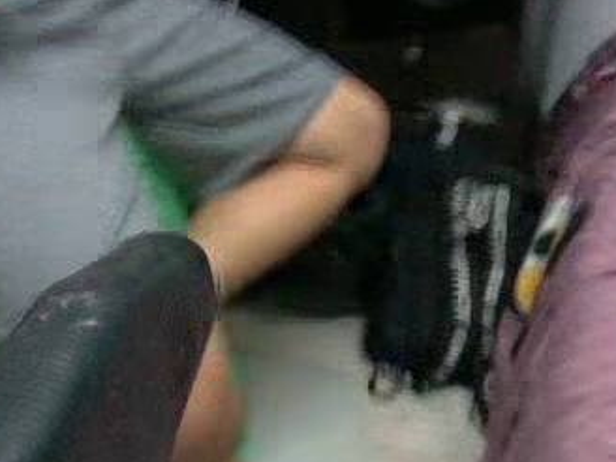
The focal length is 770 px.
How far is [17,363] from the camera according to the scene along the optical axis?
0.225 ft

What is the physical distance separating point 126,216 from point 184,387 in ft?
1.690

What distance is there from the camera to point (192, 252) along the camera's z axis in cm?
9.9

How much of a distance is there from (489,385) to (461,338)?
0.084 meters

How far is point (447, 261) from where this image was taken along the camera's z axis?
1.190 m

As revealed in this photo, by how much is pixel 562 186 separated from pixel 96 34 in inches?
25.60

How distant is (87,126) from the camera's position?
64.2cm

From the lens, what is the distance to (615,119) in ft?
3.479

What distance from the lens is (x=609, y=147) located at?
1.007m

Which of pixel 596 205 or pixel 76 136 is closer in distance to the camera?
pixel 76 136

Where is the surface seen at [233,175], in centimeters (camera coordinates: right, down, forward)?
(-8.1, -6.2, 87.1)

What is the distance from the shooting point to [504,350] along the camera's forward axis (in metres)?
1.051

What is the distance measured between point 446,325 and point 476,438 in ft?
0.581

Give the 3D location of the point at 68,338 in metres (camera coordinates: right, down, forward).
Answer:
(-0.021, 0.010, 0.072)

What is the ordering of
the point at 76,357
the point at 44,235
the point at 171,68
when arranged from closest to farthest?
1. the point at 76,357
2. the point at 44,235
3. the point at 171,68

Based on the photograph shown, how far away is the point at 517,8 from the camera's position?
1040mm

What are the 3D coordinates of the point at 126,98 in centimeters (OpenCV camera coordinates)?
(-17.4, -12.8, 76.6)

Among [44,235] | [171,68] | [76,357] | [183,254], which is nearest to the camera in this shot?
[76,357]

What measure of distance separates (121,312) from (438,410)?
1.143 meters

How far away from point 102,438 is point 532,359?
77.7cm

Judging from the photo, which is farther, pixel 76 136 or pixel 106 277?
pixel 76 136

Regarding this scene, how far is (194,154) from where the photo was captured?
33.45 inches
